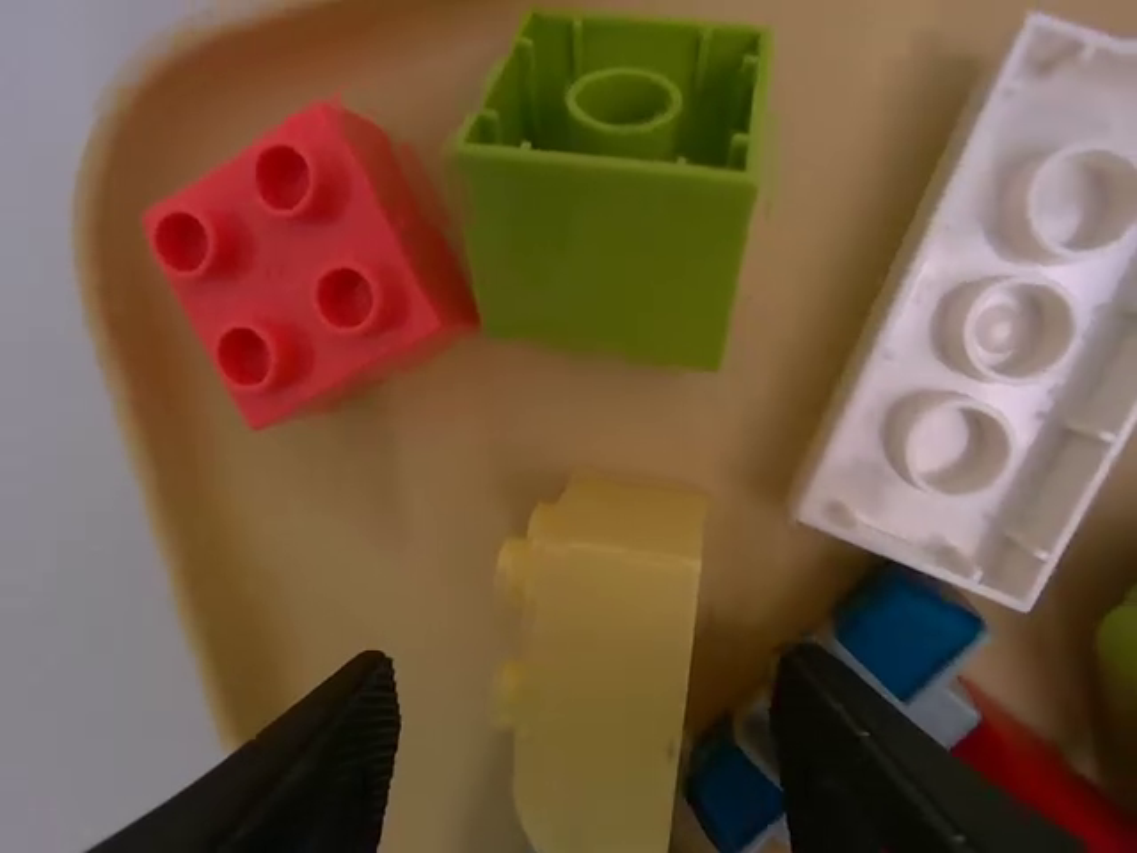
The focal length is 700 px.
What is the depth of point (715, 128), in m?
0.09
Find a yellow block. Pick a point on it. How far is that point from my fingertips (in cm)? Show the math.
Where the fingertips would meet: pixel (587, 685), depth ≈ 9.5 cm
Yellow block: pixel (601, 576), depth ≈ 8.1 cm
Forward = object depth - fingertip depth = 8.1 - 9.5 = -1.4 cm
Right of the fingertips ≈ 0.2 cm
Down from the fingertips ≈ -1.8 cm
Total distance = √(forward² + right² + down²) = √((-1.4)² + 0.2² + (-1.8)²) = 2.3 cm
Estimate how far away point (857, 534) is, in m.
0.09
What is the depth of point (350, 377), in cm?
9.6
